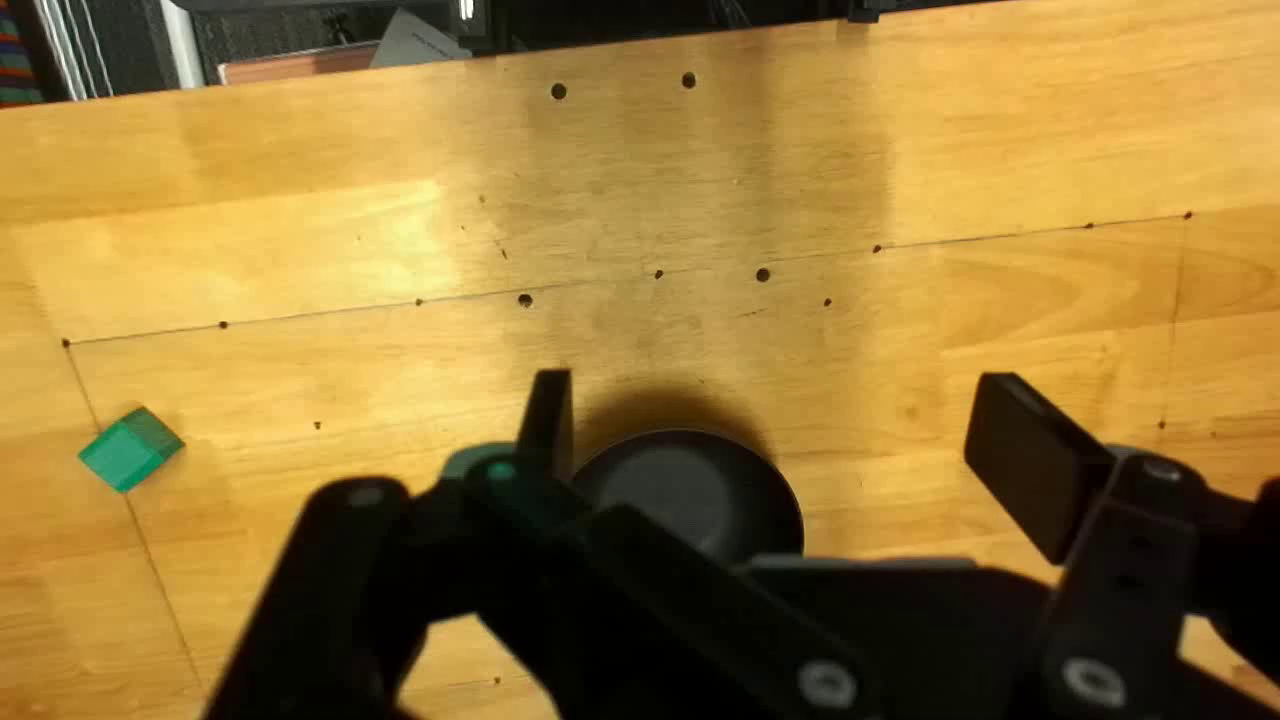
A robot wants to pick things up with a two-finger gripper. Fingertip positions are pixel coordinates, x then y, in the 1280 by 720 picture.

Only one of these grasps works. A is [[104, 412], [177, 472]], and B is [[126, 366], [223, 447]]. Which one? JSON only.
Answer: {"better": "A", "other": "misses"}

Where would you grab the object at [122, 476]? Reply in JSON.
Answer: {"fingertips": [[87, 407], [183, 486]]}

